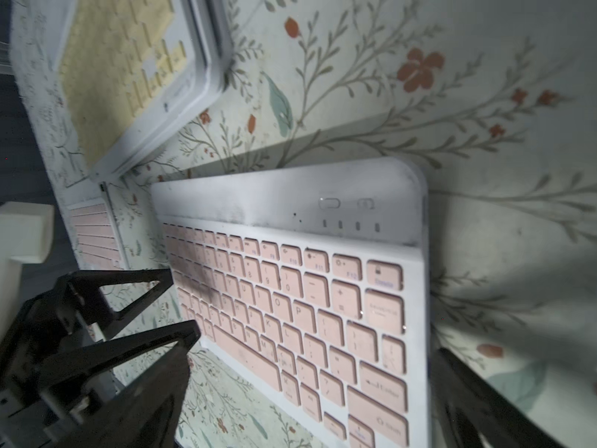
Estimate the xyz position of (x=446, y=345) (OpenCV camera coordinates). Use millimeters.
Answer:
(63, 48, 104)

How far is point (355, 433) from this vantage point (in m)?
0.131

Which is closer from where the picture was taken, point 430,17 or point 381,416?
point 430,17

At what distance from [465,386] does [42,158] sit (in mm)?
879

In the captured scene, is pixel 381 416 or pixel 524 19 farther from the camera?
pixel 381 416

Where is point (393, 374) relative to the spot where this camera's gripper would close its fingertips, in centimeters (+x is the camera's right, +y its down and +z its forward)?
(3.6, 1.1, 1.0)

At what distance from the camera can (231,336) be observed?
0.203 metres

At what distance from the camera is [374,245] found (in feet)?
0.329

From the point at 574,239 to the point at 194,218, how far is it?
0.687ft

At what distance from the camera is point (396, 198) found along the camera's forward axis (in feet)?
0.300

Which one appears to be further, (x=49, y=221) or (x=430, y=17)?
(x=49, y=221)

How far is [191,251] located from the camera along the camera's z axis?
0.710 ft

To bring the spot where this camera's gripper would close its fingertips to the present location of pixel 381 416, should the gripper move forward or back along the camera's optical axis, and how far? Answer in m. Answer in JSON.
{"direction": "forward", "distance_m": 0.021}

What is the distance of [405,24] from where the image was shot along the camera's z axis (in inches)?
3.41

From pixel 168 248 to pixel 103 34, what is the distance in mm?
164

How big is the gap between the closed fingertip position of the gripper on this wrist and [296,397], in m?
0.083

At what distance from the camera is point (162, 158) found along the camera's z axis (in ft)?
0.744

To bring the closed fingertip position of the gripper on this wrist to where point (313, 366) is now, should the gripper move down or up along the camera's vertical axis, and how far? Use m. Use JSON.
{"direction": "down", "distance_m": 0.026}

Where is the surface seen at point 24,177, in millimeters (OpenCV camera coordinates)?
(-626, -99, 602)

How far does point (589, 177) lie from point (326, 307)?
0.103 m

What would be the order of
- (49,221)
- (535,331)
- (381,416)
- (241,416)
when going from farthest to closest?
(241,416) → (49,221) → (381,416) → (535,331)

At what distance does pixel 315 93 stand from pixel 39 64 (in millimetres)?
544

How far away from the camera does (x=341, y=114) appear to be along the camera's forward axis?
0.361ft

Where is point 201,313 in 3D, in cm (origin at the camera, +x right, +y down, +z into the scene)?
(-8.6, 7.5, 23.1)

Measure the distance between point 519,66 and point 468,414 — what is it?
0.317 ft

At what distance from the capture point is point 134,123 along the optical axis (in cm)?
19.2

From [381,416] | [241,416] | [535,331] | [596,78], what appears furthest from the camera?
[241,416]
